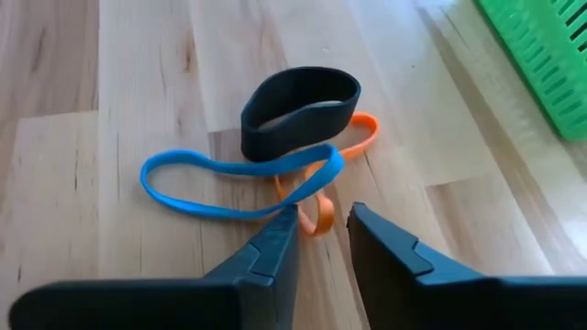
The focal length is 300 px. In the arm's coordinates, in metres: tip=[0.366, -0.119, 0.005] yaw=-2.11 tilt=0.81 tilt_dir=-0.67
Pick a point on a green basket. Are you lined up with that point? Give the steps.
Green basket: at (541, 26)
Where the gripper would land if lowered vertically: (328, 215)
Error right in the picture ≈ 0.115 m
Error up in the picture ≈ 0.102 m
Picture right, in the arm's axes = (cos(yaw), sin(yaw)) = (cos(-2.11), sin(-2.11)) = (-0.513, -0.858)
Picture up, in the arm's axes = (-sin(yaw), cos(yaw)) = (0.858, -0.513)
Move = error right · picture right + error up · picture up = 0.115 · (-0.513, -0.858) + 0.102 · (0.858, -0.513) = (0.029, -0.151) m
Target = tip + move = (0.366, -0.119) + (0.029, -0.151) = (0.395, -0.270) m
Length of the move = √(0.029² + (-0.151)²) = 0.154 m
Lined up (within 0.02 m)? 0.154 ≥ 0.02, so no
